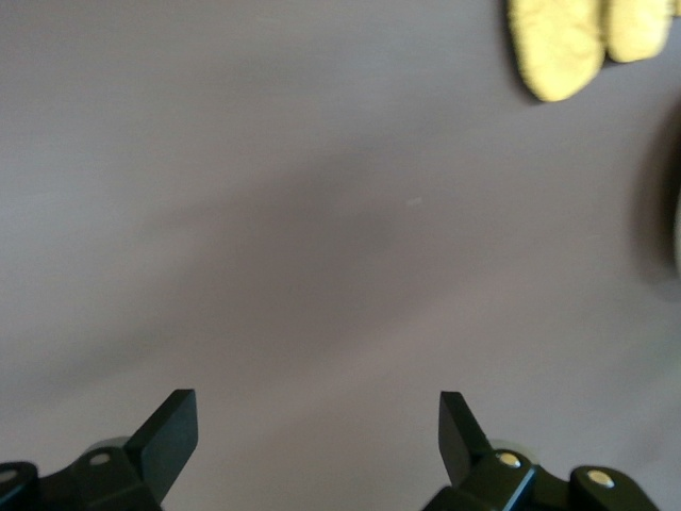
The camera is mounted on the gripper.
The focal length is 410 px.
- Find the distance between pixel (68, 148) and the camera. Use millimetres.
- The camera is 262 millimetres from pixel (68, 148).
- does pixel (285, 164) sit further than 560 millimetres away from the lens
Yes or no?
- no
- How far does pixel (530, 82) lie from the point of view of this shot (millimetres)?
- 364 millimetres.
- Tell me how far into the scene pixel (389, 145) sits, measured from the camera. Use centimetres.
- Pixel (389, 145) sits about 34.4 centimetres away.
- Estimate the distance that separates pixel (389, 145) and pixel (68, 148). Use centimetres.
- Around 23.1 centimetres, point to point.
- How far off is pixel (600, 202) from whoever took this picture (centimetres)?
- Estimated at 45.4 centimetres.
